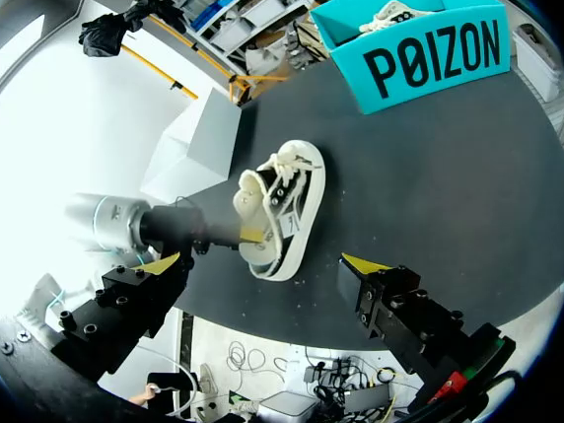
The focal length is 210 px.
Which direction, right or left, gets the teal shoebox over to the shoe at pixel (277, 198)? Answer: left
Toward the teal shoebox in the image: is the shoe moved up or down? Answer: up
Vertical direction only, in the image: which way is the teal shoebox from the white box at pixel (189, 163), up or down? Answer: up
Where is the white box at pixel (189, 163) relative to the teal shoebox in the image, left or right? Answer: left
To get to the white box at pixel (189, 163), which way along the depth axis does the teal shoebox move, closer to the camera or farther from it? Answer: farther
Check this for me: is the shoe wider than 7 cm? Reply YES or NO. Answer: YES
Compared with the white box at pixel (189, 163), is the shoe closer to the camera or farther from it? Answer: closer
